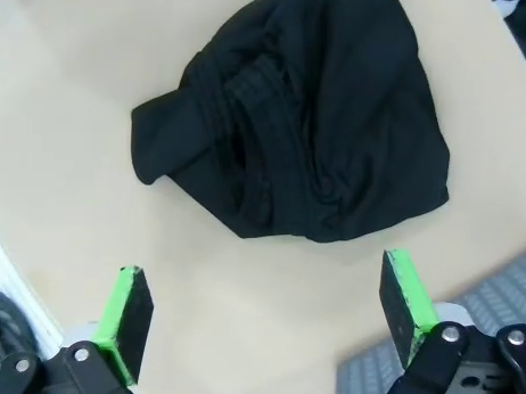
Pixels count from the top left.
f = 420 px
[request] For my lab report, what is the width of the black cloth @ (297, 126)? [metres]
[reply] I'd put it at 0.267 m.
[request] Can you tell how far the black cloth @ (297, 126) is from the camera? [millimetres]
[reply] The black cloth @ (297, 126) sits about 326 mm away.
